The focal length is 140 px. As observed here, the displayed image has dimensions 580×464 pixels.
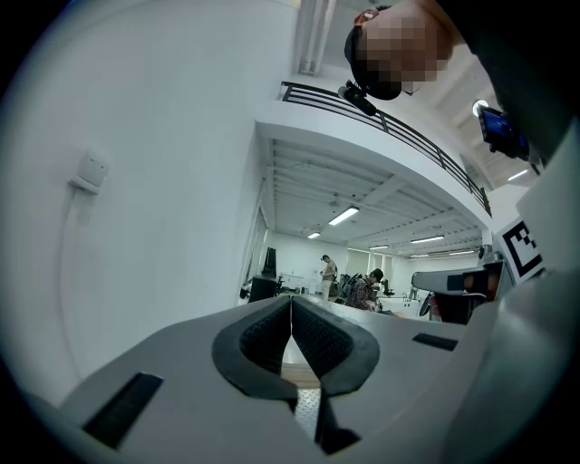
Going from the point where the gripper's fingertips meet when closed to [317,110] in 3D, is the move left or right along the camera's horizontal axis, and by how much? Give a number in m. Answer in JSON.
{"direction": "right", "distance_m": 0.326}

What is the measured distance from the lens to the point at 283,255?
18.298 ft

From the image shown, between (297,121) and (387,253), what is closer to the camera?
(297,121)

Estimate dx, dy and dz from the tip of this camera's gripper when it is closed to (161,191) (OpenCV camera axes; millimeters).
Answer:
(-486, -205, 294)

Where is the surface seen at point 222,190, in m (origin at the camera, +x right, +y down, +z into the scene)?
(-0.467, -0.293, 0.916)

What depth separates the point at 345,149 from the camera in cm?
124.8

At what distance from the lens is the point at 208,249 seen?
2.902 ft

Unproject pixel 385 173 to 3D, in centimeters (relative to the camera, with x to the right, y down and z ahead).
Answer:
(146.8, -86.4, 170.5)

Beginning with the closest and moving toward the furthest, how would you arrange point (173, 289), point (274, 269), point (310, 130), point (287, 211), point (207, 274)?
point (173, 289) < point (207, 274) < point (310, 130) < point (287, 211) < point (274, 269)

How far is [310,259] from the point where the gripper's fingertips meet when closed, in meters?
5.70

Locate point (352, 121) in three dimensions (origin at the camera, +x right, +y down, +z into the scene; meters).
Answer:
(0.727, -1.231, 1.215)

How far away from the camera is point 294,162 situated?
1986mm

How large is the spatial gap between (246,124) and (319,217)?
328.4 cm

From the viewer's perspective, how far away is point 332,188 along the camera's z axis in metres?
2.43

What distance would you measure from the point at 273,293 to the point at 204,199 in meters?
1.91

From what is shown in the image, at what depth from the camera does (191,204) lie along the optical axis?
61.0cm

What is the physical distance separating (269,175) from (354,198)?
1.75 metres

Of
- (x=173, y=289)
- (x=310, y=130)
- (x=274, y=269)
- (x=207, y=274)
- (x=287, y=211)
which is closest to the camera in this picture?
(x=173, y=289)

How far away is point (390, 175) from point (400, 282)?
614.7 cm

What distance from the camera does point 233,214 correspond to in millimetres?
1245

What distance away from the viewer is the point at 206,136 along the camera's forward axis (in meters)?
0.56

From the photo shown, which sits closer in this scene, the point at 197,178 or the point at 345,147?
the point at 197,178

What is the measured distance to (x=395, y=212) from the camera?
8.681 ft

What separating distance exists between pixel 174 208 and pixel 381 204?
10.590ft

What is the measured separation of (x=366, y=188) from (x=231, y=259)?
2415mm

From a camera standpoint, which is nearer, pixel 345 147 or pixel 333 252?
pixel 345 147

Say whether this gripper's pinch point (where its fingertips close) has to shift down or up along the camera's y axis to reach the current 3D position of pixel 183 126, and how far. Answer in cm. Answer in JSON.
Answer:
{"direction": "up", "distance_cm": 47.9}
